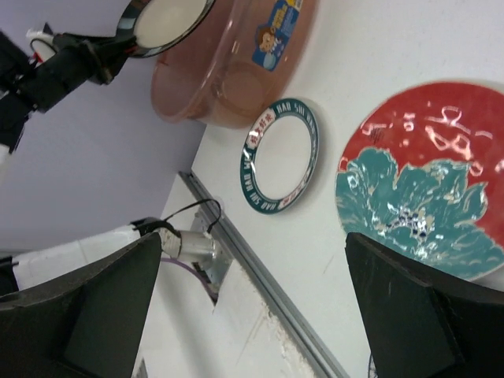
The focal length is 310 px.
Left/right offset of the plate near (280, 147) with respect to the end effector? No need to be exact.
Answer:
My estimate is 48 millimeters to the right.
After going 700 millimeters forward, am I still short of the plate near (280, 147)?
Answer:
No.
